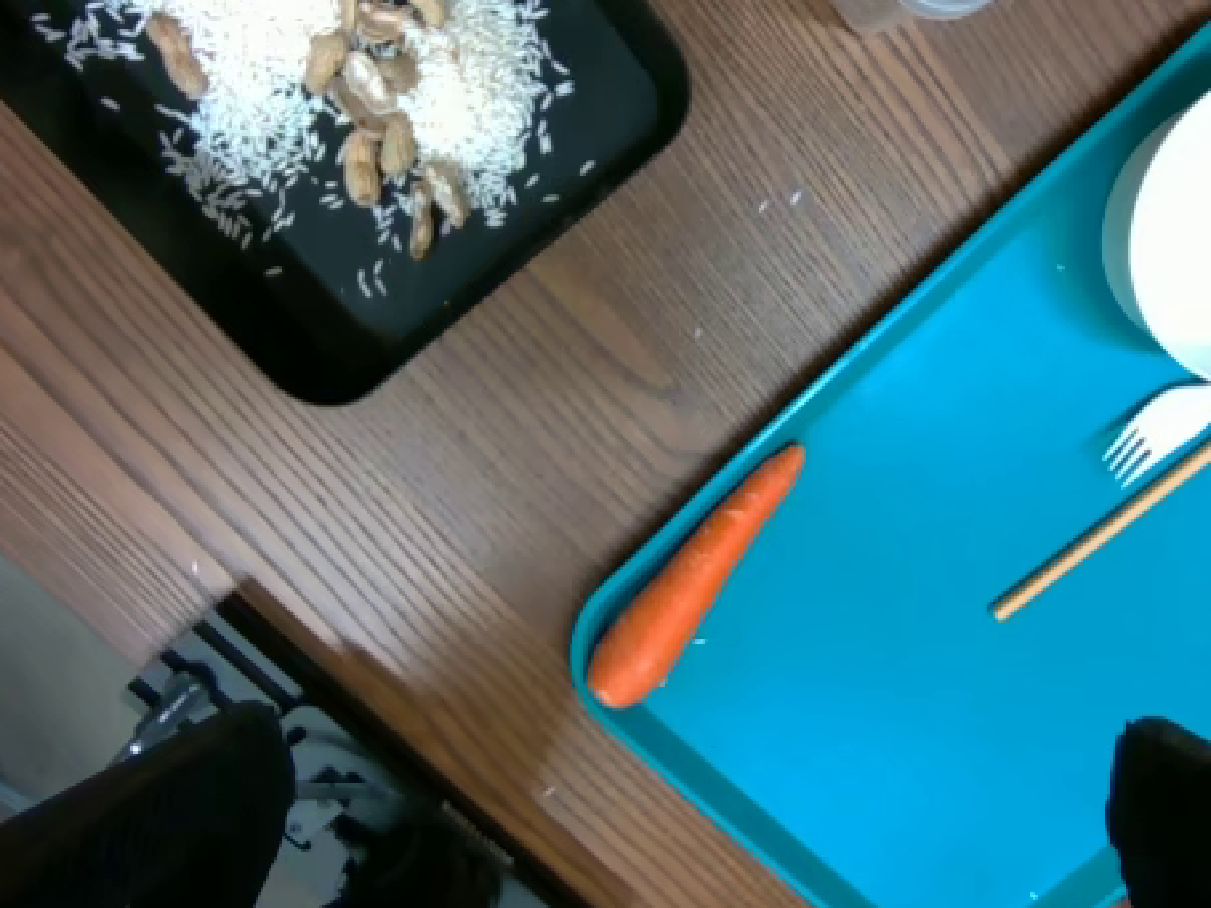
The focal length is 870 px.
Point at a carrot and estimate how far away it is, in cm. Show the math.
Position in the image: (637, 653)
Edge pixels: (603, 700), (781, 451)
Apparent span = sqrt((781 - 603)^2 + (700 - 451)^2) = 306 px
True span: about 12.9 cm
Depth = focal length * true span / apparent span = 870 * 12.9 / 306 = 36.7 cm
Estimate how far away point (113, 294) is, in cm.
33.3
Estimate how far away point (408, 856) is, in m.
0.36
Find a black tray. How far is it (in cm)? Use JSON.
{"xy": [331, 336], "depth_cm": 34.3}
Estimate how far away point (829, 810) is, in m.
0.42
